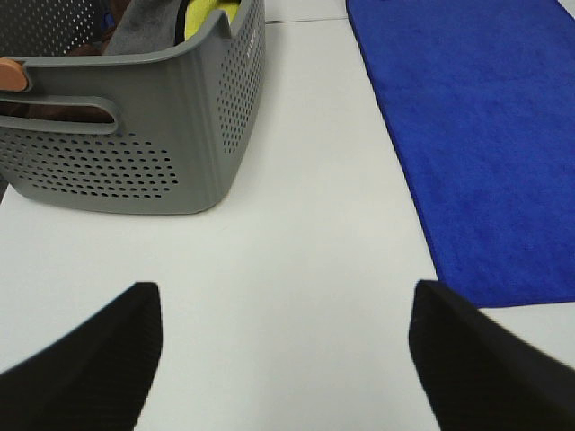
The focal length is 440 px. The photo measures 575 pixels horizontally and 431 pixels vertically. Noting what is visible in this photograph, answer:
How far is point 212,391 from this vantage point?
347 millimetres

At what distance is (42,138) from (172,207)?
128 mm

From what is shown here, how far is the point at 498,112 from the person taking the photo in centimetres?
54.4

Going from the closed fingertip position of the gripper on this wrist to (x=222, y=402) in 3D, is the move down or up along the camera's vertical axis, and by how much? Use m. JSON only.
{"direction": "down", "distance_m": 0.126}

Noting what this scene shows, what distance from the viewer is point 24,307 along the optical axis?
39.9 centimetres

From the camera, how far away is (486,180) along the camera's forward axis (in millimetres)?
476

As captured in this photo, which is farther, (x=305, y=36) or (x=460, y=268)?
(x=305, y=36)

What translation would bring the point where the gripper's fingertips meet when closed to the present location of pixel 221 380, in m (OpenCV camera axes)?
(-0.051, 0.114, 0.231)

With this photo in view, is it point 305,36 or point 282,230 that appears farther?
point 305,36

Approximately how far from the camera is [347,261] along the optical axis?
1.371 ft

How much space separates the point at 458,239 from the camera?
42.9 centimetres

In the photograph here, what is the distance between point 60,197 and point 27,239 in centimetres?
5.2

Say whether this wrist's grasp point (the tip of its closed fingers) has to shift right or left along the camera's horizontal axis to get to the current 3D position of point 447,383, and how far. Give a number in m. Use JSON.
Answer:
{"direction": "right", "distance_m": 0.036}

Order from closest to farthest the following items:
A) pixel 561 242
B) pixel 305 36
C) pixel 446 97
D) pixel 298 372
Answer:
pixel 298 372 < pixel 561 242 < pixel 446 97 < pixel 305 36

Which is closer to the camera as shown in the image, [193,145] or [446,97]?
[193,145]

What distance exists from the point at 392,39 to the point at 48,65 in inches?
19.07

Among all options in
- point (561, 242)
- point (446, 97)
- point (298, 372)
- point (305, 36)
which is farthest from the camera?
point (305, 36)

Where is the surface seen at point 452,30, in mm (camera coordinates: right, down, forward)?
(248, -247, 665)

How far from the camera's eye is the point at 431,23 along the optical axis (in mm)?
678

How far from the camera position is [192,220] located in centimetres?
45.5

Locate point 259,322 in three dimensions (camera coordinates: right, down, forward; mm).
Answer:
(-23, 109, 381)

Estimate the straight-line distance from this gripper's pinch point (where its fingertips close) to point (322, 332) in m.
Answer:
0.27

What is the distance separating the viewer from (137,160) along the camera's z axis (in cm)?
39.1

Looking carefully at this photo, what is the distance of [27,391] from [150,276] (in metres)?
0.36

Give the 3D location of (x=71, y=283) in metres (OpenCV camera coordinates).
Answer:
(-0.198, 0.081, 0.413)

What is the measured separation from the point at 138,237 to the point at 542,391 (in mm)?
419

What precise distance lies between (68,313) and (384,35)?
1.805 feet
